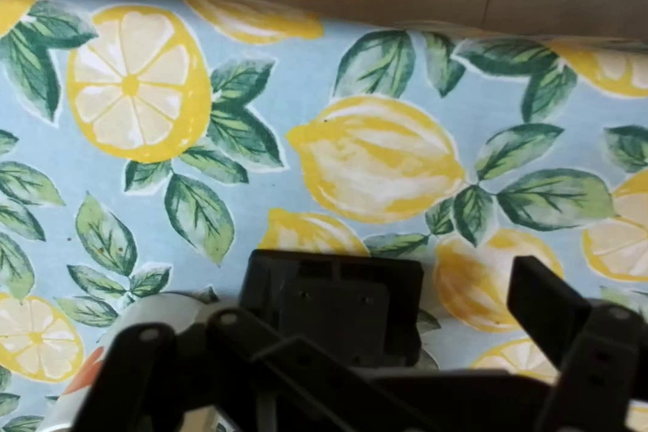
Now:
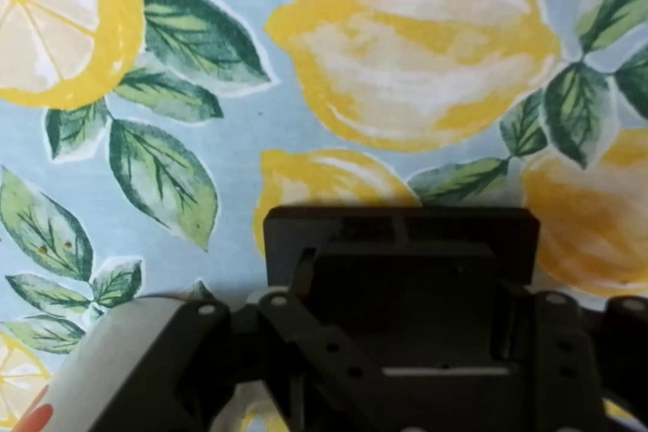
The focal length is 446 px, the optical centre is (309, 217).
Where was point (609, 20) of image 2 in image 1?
[495, 164]
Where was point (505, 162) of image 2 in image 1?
[427, 237]
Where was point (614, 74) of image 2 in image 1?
[496, 195]
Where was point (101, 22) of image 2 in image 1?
[180, 115]
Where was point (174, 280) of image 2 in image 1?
[191, 284]
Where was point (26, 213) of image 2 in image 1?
[95, 224]
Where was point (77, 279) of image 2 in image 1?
[120, 274]
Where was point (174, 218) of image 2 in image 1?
[201, 241]
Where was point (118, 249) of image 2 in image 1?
[156, 257]
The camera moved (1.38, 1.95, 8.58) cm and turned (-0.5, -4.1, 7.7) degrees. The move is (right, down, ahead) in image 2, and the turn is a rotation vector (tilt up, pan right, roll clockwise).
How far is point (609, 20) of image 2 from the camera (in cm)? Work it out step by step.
Same point in image 1: (495, 164)
Lens distortion: small
Without the rotation = (495, 164) rotated by (0.5, 4.1, -7.7) degrees = (524, 131)
Shift in y = 131 - 20 = 111 px
Pixels from centre = 131 - 217 = -86 px
Depth = (focal length × move down - pixels from centre × move ahead) / shift = (446 × 1.95 - (-86) × 8.58) / 111 = (869.7 - (-737.88)) / 111 = 1607.58 / 111 = 14.5 cm
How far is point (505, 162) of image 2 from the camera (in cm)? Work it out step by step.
Same point in image 1: (427, 237)
Lens distortion: small
Without the rotation = (427, 237) rotated by (0.5, 4.1, -7.7) degrees = (463, 215)
Shift in y = 215 - 162 = 53 px
Pixels from centre = 215 - 217 = -2 px
Depth = (focal length × move down - pixels from centre × move ahead) / shift = (446 × 1.95 - (-2) × 8.58) / 53 = (869.7 - (-17.16)) / 53 = 886.86 / 53 = 16.7 cm
